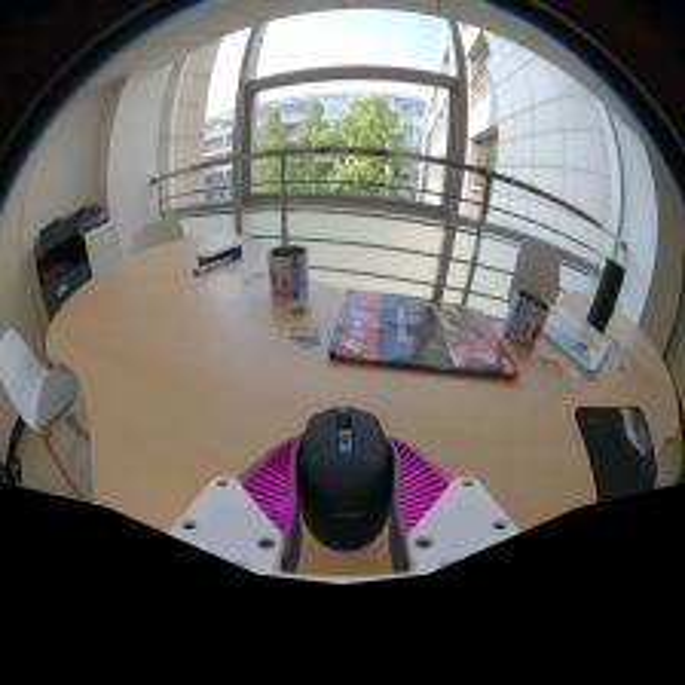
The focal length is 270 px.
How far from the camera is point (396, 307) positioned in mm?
464

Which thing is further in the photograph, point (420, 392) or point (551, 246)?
point (551, 246)

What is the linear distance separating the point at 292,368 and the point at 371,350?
10.9 centimetres

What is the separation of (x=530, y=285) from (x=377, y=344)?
1186mm

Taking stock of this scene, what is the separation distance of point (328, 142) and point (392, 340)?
161.9 cm

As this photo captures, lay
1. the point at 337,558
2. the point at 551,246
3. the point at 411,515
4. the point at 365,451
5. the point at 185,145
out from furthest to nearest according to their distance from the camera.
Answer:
the point at 185,145 → the point at 551,246 → the point at 337,558 → the point at 365,451 → the point at 411,515

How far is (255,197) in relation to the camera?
1.713 metres

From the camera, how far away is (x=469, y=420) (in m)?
0.273

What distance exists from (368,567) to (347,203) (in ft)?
5.959

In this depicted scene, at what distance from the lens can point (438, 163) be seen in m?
1.258

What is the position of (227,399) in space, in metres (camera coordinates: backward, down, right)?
(-0.285, 0.066, -0.133)

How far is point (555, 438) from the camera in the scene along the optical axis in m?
0.237

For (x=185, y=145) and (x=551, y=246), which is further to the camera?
(x=185, y=145)

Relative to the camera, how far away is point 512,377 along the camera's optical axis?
13.02 inches

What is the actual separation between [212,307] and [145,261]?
578mm

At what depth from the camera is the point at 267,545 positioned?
0.065m

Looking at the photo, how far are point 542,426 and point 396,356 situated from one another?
0.226 metres

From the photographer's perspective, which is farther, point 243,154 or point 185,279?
point 243,154

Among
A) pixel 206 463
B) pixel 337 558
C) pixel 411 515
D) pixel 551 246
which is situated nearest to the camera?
pixel 411 515

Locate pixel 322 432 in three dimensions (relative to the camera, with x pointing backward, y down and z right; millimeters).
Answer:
(-129, 46, -10)

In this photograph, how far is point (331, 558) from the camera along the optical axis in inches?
6.10

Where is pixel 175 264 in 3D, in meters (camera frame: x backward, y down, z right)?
(-0.661, -0.230, -0.499)

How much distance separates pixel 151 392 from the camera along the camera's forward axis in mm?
276
